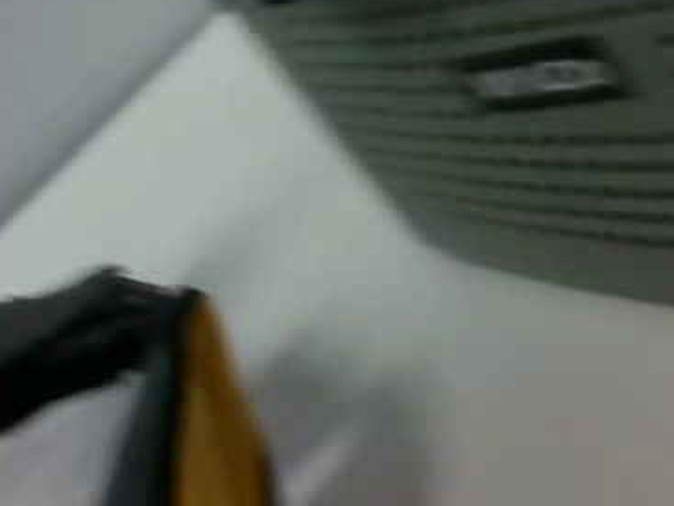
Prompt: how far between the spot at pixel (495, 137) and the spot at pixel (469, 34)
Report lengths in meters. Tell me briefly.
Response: distance from the spot at pixel (495, 137) to the spot at pixel (469, 34) is roughly 0.047 meters

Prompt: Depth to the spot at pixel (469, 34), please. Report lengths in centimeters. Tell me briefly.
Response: Along the camera's viewing axis, the spot at pixel (469, 34) is 32.0 centimeters out.

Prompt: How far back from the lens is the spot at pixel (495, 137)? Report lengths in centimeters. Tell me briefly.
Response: From where the picture was taken, the spot at pixel (495, 137) is about 35.7 centimeters away.

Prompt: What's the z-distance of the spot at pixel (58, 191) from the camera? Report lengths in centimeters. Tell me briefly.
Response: Along the camera's viewing axis, the spot at pixel (58, 191) is 86.3 centimeters out.

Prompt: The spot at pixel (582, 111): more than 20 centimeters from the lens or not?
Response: yes

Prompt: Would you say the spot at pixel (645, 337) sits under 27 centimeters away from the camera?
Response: no

